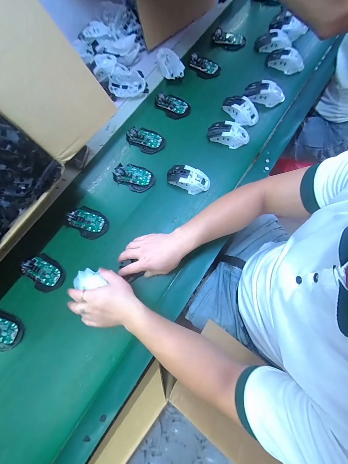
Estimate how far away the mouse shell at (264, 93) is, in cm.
53.9
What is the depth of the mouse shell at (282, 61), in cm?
56.4
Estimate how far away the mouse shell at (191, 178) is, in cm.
49.2
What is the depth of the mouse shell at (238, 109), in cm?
53.3
